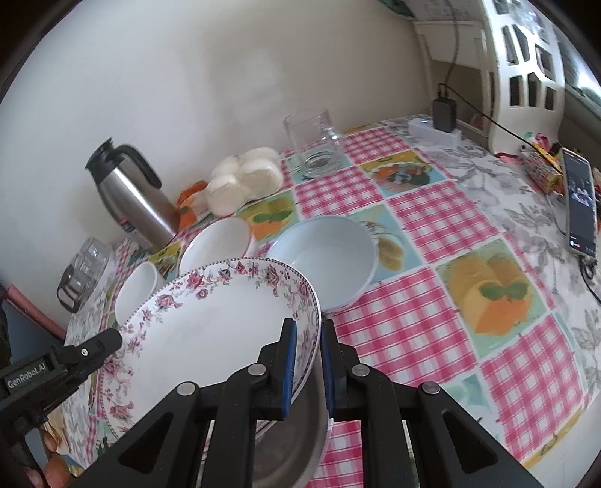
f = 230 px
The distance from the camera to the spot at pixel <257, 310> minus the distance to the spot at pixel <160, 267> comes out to -22.5 centimetres.
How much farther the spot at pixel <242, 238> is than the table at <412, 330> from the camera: 9.7 centimetres.
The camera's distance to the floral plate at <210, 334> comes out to 18.1 centimetres.
